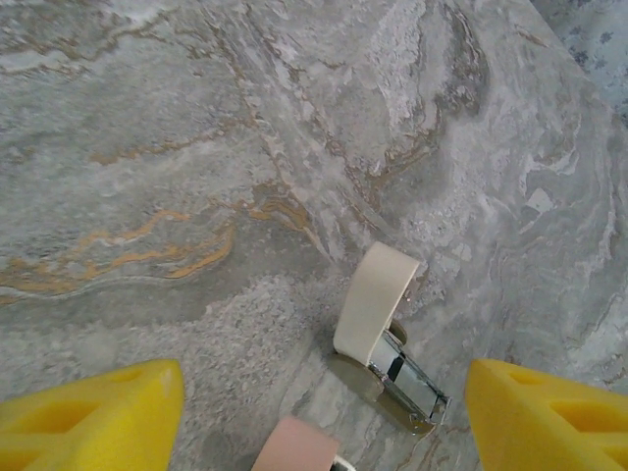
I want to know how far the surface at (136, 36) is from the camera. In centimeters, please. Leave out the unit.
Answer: 16.8
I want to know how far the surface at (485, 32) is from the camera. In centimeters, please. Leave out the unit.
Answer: 33.0
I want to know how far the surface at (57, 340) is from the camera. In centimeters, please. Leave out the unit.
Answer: 12.5
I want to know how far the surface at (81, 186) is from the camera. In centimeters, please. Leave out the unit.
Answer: 14.1
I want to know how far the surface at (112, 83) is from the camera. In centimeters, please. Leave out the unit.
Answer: 15.7
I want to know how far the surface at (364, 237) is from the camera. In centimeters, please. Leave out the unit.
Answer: 20.0
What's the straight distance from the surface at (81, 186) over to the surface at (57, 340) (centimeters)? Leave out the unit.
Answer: 5.5
